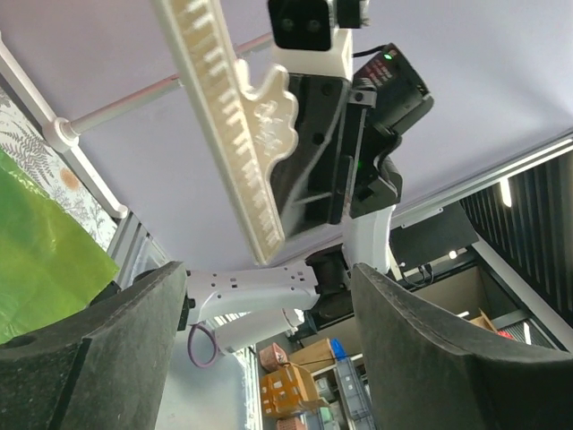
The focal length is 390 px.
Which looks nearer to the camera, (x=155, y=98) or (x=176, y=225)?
(x=155, y=98)

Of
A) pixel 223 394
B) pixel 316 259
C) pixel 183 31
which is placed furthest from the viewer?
pixel 223 394

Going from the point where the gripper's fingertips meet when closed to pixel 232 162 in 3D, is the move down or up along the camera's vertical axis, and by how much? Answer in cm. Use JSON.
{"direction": "up", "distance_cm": 4.0}

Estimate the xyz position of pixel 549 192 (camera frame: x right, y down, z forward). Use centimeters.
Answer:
(240.0, -20.8, 356.8)

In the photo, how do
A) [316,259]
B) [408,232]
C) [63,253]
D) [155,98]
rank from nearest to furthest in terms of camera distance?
[63,253] < [316,259] < [155,98] < [408,232]

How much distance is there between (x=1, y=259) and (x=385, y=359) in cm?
23.6

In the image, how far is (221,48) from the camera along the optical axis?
0.391 feet

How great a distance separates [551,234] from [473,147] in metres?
3.659

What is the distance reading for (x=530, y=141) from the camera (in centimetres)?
84.8

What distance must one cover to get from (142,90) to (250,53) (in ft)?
0.650

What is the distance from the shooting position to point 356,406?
13.656ft

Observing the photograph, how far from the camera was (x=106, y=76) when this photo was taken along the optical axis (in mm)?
661

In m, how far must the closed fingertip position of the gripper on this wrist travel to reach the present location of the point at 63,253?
0.176

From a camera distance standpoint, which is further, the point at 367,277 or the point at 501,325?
the point at 501,325

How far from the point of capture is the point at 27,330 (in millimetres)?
234

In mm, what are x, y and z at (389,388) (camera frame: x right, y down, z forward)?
(28, 47, 105)

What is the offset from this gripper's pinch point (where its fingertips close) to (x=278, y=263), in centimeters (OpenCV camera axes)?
(-1.2, 9.4, 75.4)

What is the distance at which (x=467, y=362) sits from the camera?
63 millimetres

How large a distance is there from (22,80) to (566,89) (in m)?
1.019

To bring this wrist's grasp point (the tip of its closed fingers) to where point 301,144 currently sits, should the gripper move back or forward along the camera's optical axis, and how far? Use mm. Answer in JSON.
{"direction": "forward", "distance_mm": 92}

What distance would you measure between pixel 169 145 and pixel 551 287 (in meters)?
4.572

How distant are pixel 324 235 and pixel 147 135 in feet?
1.405

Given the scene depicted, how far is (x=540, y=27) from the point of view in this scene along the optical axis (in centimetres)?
71.9

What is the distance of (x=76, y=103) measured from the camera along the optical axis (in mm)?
677

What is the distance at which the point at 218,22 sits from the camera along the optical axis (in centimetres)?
11.3

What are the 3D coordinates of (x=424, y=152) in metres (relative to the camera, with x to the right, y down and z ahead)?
(0.292, -0.132, 0.824)

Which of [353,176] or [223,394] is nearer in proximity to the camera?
[353,176]
